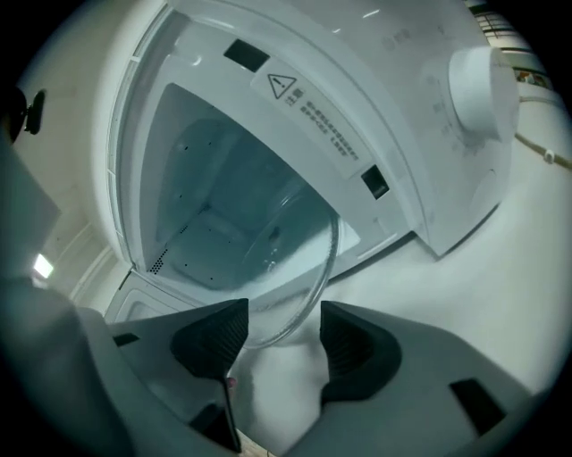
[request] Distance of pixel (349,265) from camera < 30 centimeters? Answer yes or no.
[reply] Yes.
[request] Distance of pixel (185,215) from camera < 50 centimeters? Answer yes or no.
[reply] Yes.
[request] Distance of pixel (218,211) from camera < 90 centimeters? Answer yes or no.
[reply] Yes.
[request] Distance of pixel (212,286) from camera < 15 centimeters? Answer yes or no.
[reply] No.
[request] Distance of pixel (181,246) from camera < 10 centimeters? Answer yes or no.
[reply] No.
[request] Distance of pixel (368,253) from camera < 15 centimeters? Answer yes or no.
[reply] Yes.
